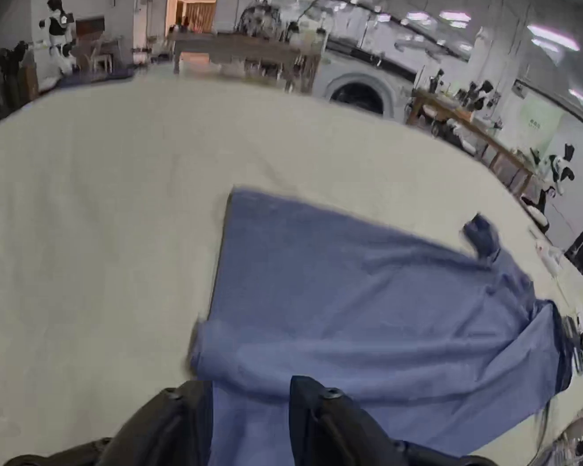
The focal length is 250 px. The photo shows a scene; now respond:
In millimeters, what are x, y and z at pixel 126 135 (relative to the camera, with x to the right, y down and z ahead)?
(-269, -177, 350)

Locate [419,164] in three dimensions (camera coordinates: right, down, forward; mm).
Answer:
(354, -193, 635)

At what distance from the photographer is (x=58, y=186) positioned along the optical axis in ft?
0.745

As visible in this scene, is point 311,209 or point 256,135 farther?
point 256,135

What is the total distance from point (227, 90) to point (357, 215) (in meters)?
0.625

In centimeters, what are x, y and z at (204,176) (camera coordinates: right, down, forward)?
(-11.2, -7.8, 31.7)

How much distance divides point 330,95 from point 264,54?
1.490 feet

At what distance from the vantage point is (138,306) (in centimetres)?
17.1

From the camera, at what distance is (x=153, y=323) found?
0.167 m

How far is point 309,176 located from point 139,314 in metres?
0.310

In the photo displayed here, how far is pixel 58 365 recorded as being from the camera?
0.112 meters

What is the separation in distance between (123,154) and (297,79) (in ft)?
5.128

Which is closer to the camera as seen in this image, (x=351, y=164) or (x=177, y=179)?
(x=177, y=179)

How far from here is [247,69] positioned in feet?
5.811

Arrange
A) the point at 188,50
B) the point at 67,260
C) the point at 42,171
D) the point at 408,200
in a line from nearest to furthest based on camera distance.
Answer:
the point at 67,260, the point at 42,171, the point at 408,200, the point at 188,50

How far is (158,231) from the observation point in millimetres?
229

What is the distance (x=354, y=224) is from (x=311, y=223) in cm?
6.1

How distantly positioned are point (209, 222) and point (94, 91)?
71.3cm

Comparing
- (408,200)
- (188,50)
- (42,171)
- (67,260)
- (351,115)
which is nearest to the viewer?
(67,260)

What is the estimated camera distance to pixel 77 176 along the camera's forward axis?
249 millimetres

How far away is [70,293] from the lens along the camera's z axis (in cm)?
15.3

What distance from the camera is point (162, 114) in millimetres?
445
